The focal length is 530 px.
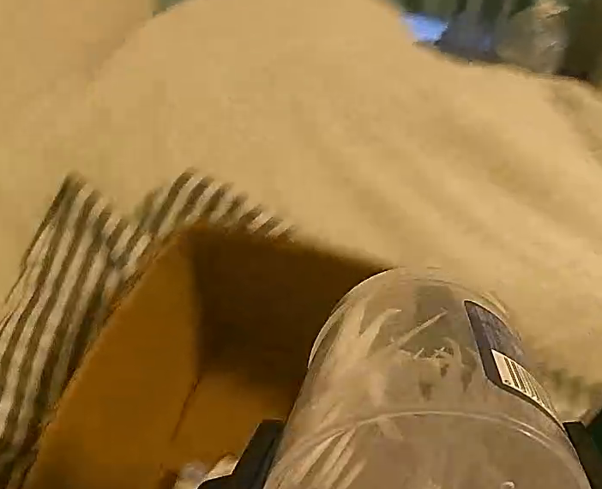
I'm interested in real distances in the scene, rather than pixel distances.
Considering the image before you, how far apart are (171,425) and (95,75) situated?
402 mm

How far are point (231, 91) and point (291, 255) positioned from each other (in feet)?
1.07

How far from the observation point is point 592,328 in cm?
42.2

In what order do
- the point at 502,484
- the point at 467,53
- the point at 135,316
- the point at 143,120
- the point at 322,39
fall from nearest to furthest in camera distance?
the point at 502,484 < the point at 135,316 < the point at 143,120 < the point at 322,39 < the point at 467,53

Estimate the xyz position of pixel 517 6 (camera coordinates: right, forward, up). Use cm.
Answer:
(88.9, 201.6, 107.5)

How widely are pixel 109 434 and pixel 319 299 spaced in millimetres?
165

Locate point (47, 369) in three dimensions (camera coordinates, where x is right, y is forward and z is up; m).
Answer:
(-0.196, 0.360, -0.087)

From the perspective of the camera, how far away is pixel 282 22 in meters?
0.69

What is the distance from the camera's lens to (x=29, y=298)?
393 millimetres

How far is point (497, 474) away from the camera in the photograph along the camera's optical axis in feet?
0.26

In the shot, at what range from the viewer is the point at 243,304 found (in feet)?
1.28

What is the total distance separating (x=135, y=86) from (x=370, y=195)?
0.957ft

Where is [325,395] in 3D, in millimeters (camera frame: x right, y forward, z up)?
(4, 94, -28)

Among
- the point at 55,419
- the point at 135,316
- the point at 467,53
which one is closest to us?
the point at 55,419

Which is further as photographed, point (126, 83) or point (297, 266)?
point (126, 83)

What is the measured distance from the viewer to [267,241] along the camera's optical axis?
335mm

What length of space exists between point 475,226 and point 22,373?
43.6 cm

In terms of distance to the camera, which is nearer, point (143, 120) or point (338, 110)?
point (143, 120)

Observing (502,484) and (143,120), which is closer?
(502,484)

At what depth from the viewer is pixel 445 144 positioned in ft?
1.94

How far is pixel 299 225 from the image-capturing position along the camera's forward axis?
0.50 metres

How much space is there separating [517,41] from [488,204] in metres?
1.42

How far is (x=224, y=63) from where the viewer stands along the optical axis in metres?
0.62
